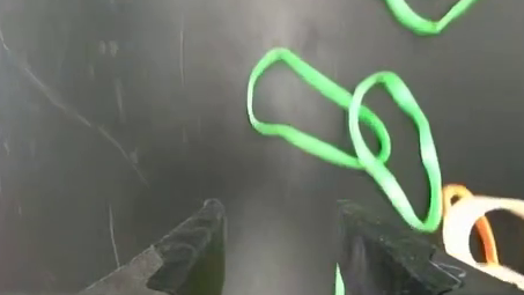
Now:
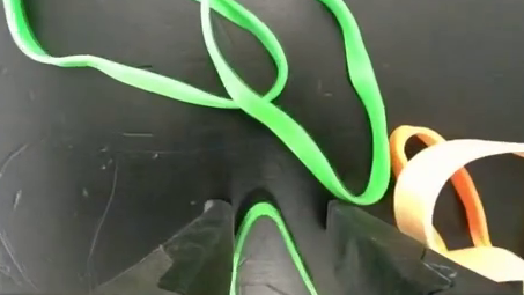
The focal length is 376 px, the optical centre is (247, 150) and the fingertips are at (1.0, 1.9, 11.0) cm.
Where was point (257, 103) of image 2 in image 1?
[373, 163]
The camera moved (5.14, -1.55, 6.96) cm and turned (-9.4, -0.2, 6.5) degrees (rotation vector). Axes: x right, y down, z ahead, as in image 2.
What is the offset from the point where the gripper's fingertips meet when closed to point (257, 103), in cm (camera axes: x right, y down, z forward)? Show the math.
In image 1: (373, 163)
Lens distortion: small
Corrected for the turn = (373, 163) rotated by (9.4, 0.2, -6.5) degrees = (373, 86)
Shift in x = 373 − 257 = 116 px
Pixels from centre = 373 − 247 = 126 px
Depth = (focal length × move right − pixels from centre × move ahead) / shift = (376 × 5.14 − 126 × 6.96) / 116 = (1932.64 − 876.96) / 116 = 1055.68 / 116 = 9.1 cm
Right of the camera = (x − centre x) × depth / focal length = (257 − 247) × 9.1 / 376 = 0.2 cm
Down from the camera = (y − centre y) × depth / focal length = (103 − 150) × 9.1 / 376 = -1.1 cm
Offset = (right, down, depth) − fingertips = (0.2, -1.1, 9.1) − (1.0, 1.9, 11.0) = (-0.8, -3.0, -1.9) cm
Between the fingers? no
